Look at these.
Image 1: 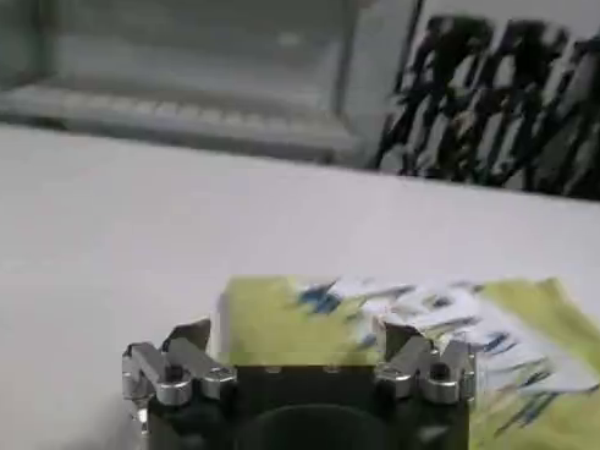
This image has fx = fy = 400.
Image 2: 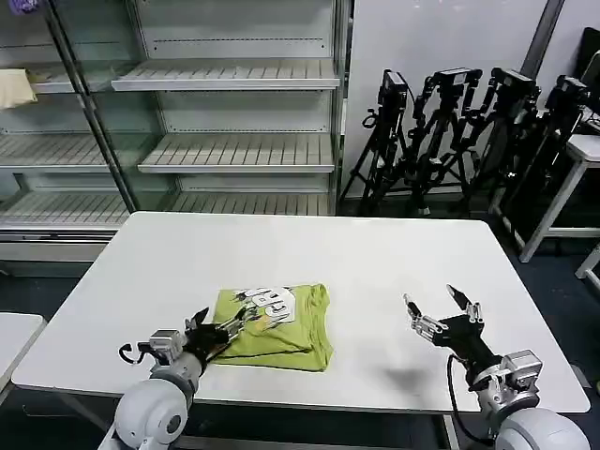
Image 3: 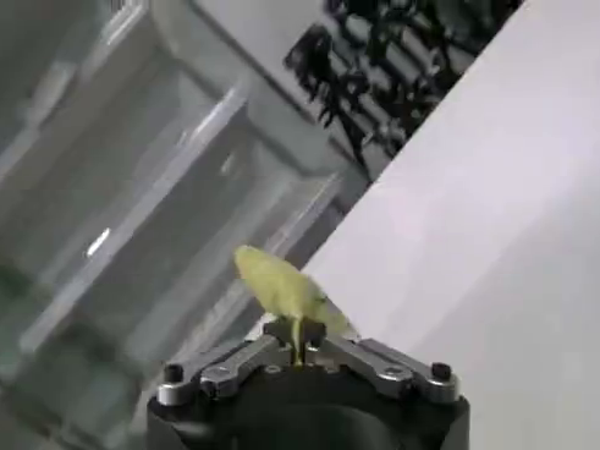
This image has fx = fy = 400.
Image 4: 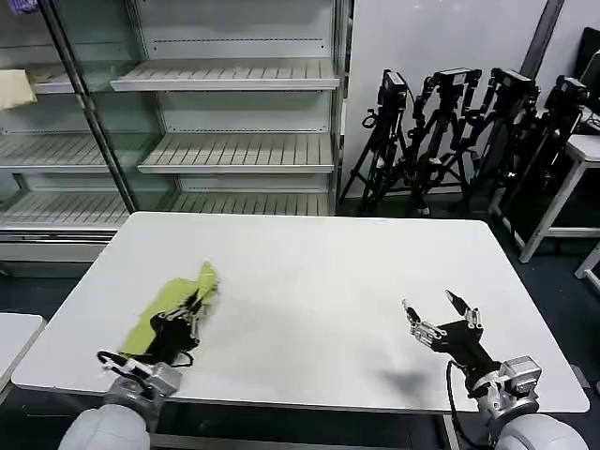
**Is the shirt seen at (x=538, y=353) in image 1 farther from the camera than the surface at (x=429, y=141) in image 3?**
no

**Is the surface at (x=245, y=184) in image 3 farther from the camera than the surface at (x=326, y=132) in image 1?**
yes

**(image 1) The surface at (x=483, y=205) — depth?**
570 millimetres

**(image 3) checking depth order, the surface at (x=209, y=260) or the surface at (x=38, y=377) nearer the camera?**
the surface at (x=38, y=377)

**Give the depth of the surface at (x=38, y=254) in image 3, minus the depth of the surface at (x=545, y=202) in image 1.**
667 millimetres

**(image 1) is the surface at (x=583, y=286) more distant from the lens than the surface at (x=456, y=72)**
no

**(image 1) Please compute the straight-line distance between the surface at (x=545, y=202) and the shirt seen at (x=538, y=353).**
420 millimetres

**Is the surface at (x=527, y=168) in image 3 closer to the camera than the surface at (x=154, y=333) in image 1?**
no

